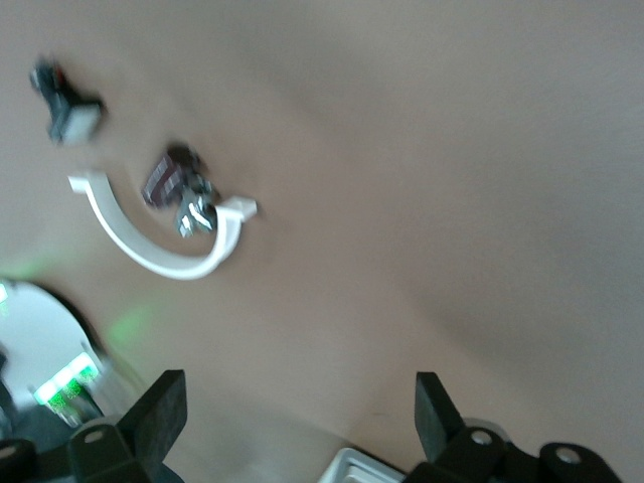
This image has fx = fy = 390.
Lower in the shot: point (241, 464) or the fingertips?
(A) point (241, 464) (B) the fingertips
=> A
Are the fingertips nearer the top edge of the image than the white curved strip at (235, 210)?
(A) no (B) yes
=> A
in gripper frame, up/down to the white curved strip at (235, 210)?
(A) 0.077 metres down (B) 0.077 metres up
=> B
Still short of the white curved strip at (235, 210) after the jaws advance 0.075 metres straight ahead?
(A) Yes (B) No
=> A
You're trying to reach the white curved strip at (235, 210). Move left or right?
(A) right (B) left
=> B
